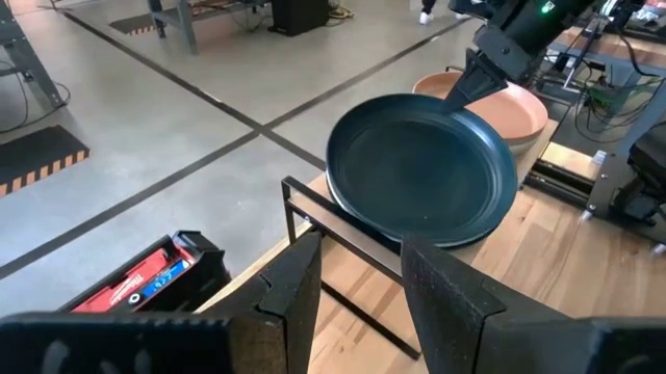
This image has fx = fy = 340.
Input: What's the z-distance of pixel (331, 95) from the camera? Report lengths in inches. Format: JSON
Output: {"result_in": 105.3}
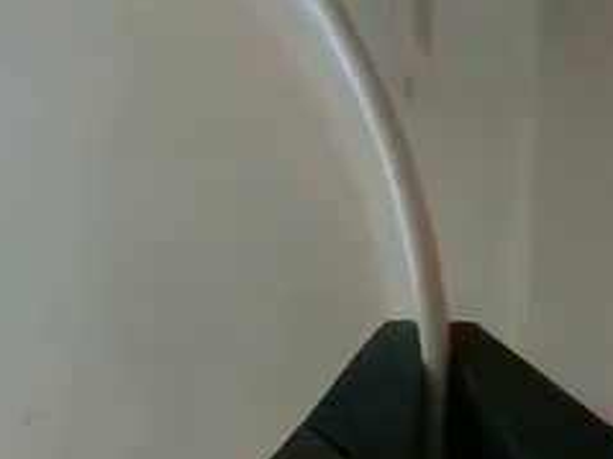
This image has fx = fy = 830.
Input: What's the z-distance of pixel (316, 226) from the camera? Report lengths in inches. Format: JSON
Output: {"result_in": 4.6}
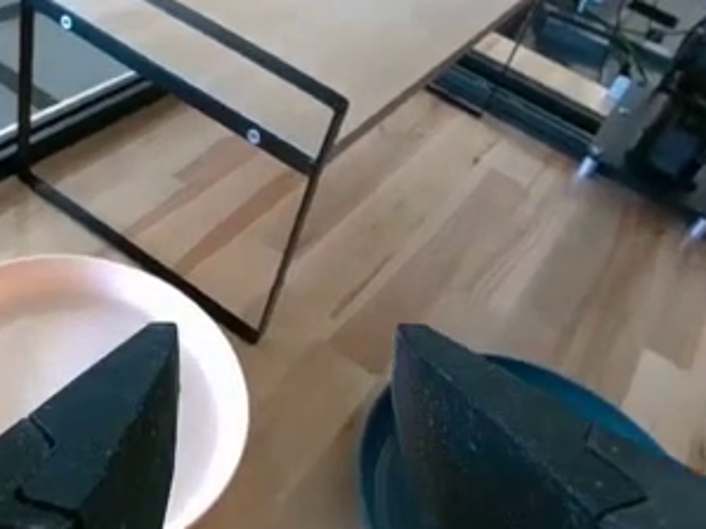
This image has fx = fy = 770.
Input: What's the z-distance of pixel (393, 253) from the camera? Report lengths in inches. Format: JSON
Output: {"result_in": 22.6}
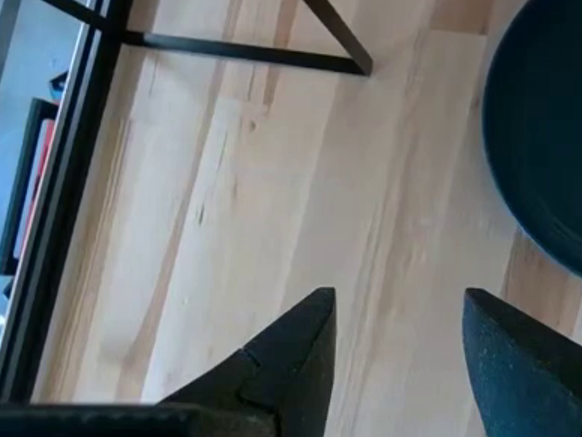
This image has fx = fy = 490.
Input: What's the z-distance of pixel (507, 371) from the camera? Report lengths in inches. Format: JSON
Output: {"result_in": 3.0}
